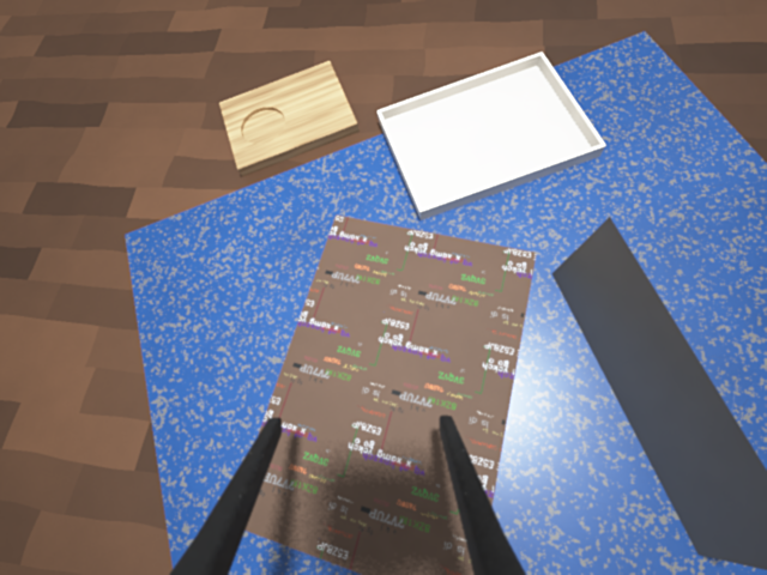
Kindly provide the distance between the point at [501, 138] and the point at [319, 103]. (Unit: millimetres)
approximately 132 mm

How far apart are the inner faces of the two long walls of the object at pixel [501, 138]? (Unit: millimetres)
approximately 83 mm

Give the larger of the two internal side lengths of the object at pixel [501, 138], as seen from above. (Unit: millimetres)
approximately 118 mm

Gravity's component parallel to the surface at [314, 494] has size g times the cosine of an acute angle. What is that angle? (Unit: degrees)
approximately 90°

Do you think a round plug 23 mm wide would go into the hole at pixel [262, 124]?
yes

